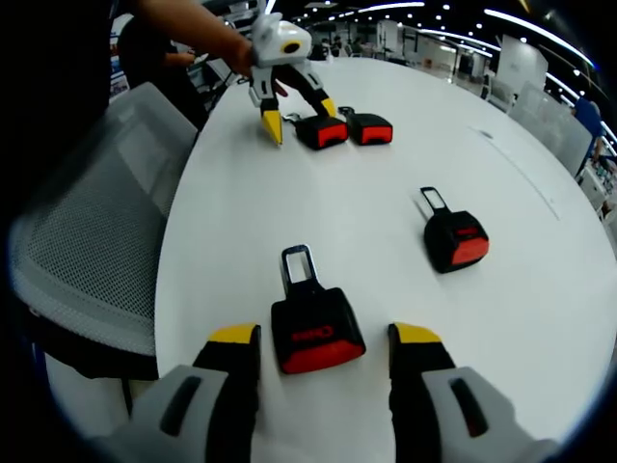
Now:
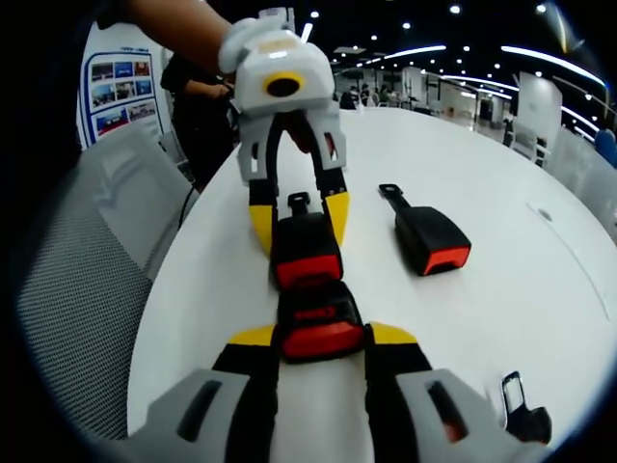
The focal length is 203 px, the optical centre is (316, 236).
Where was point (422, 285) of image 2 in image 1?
[363, 149]
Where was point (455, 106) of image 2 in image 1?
[433, 58]
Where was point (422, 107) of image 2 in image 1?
[397, 58]
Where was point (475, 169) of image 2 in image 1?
[425, 101]
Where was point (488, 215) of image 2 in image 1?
[423, 124]
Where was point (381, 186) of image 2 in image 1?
[340, 108]
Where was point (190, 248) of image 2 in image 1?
[206, 155]
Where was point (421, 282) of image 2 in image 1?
[362, 148]
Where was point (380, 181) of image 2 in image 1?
[339, 105]
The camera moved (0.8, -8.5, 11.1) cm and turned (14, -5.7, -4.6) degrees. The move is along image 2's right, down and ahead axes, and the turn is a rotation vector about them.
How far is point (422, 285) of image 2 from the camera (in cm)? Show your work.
In image 1: (363, 149)
Lens distortion: too large to triangulate
Depth ≈ 14.3 cm
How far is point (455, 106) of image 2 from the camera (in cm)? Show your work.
In image 1: (433, 58)
Lens distortion: too large to triangulate
Depth ≈ 382.1 cm
